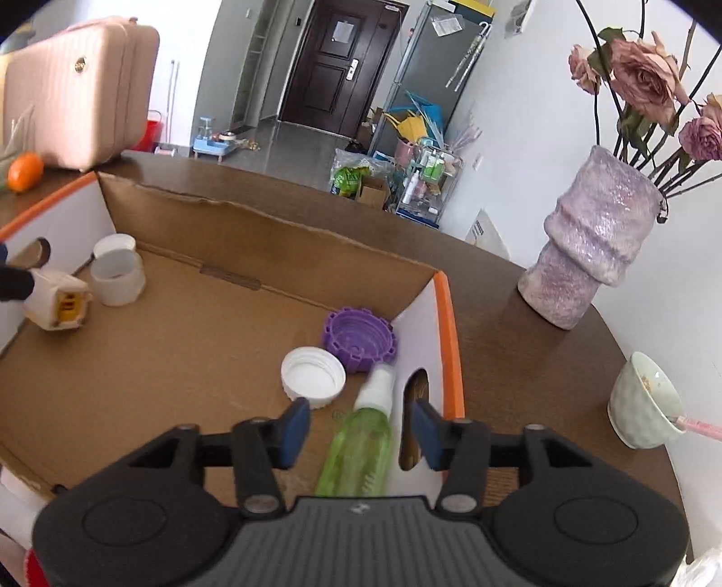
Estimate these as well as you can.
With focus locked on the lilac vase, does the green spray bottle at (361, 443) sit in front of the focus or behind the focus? In front of the focus
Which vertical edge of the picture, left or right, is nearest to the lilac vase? Right
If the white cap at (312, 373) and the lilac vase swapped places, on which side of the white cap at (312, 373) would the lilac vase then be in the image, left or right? Left
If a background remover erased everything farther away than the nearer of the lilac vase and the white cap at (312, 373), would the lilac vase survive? No
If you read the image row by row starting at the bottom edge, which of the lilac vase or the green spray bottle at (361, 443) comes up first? The green spray bottle
